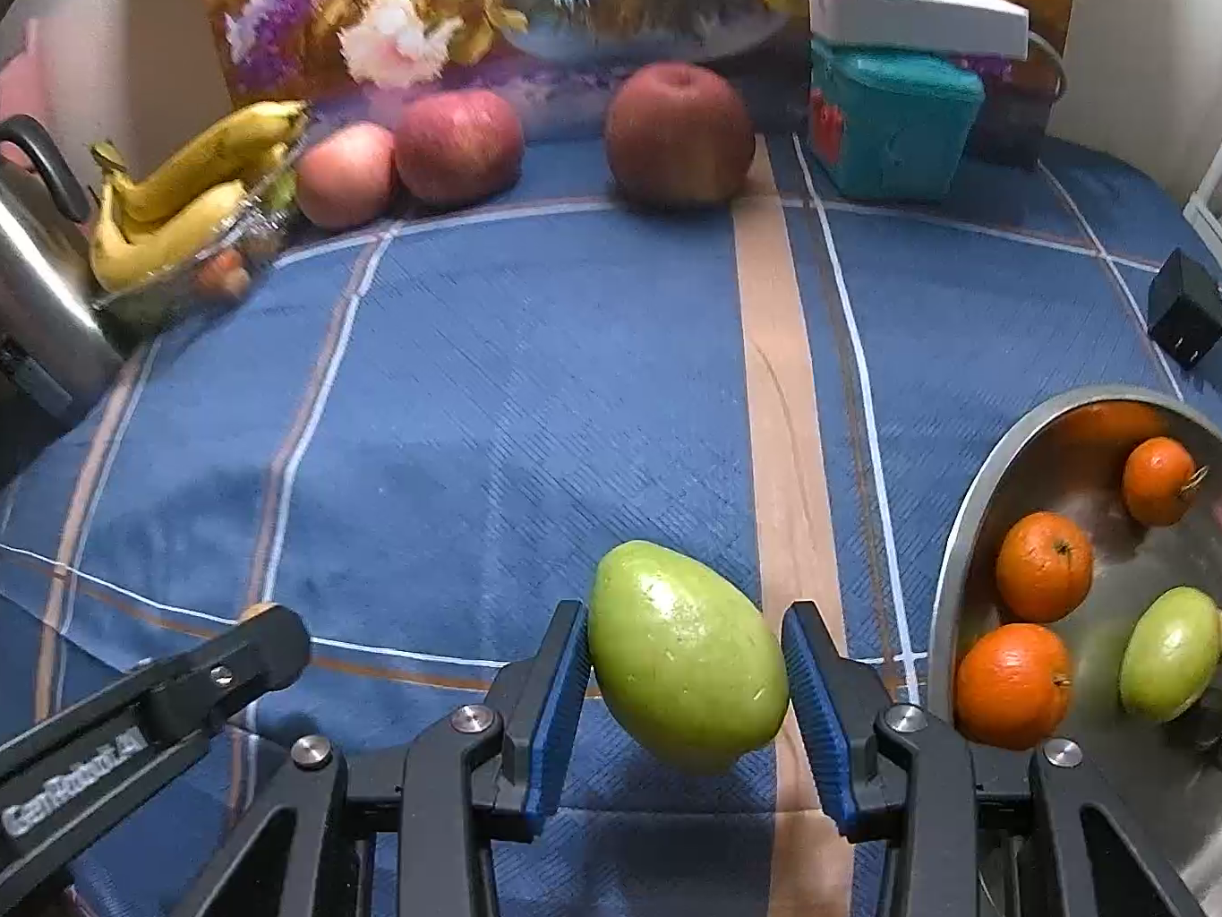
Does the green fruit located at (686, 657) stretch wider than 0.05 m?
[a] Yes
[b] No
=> [b] No
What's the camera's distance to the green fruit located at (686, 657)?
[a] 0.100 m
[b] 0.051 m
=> [a] 0.100 m
